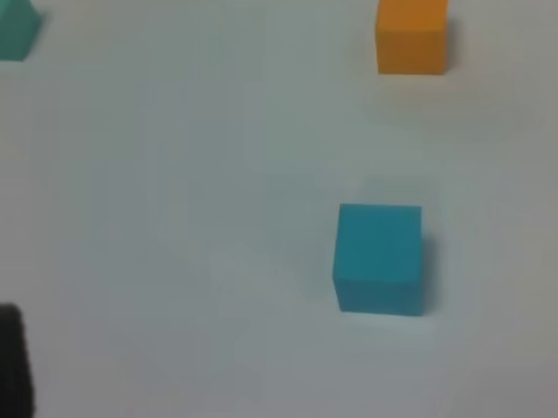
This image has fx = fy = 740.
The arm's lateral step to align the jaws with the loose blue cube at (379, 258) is 5 cm right.
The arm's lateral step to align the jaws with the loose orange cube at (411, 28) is 8 cm right.
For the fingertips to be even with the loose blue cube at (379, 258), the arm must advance 21 cm.
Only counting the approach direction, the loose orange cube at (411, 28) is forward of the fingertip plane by 33 cm.
